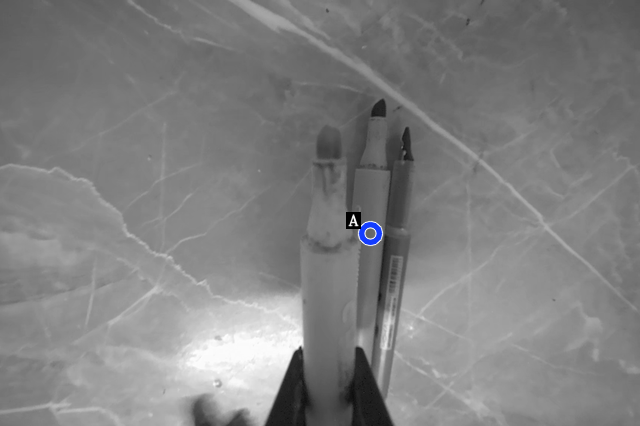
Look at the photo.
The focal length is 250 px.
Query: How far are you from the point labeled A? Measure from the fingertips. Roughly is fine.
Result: 49 millimeters
